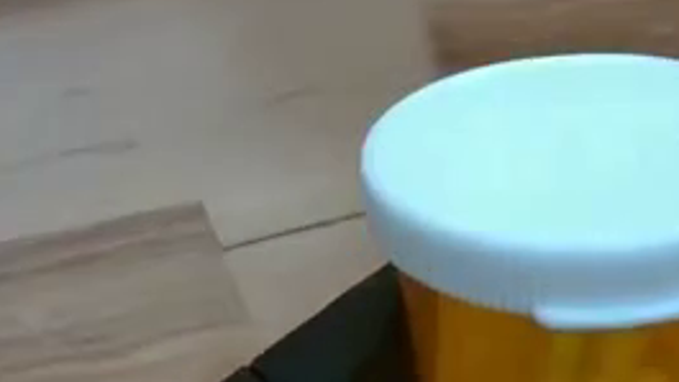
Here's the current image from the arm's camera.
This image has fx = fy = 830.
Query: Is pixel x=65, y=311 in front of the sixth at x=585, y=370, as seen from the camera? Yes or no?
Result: No.
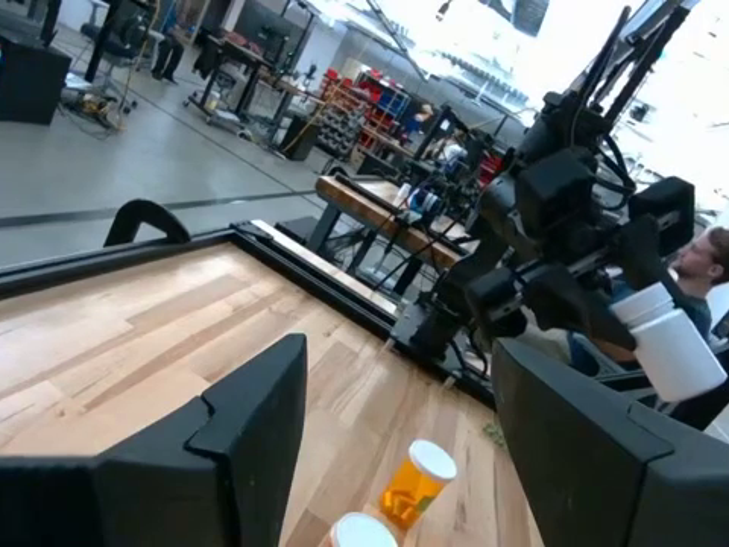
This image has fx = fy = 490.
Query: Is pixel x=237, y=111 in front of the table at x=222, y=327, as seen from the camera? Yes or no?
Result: No.
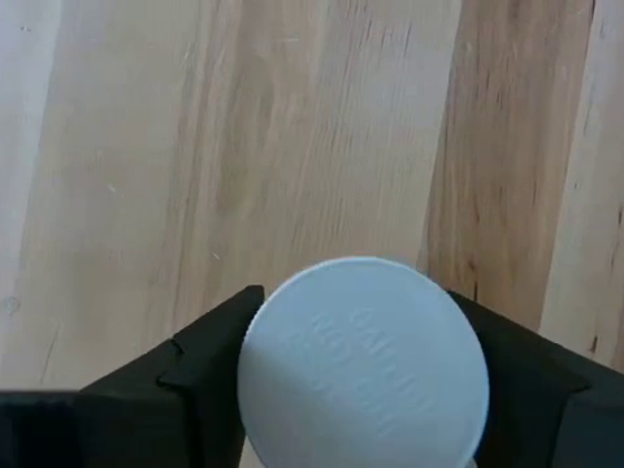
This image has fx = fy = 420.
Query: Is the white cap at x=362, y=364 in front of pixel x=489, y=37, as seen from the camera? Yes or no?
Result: Yes.
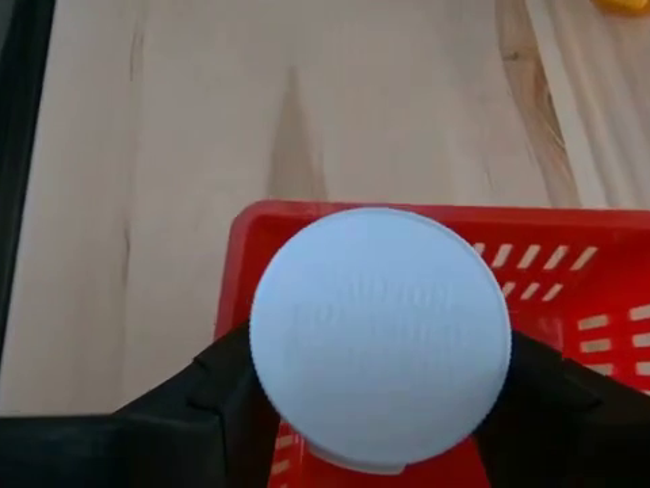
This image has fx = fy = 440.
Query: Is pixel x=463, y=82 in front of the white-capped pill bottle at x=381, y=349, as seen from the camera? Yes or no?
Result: No.
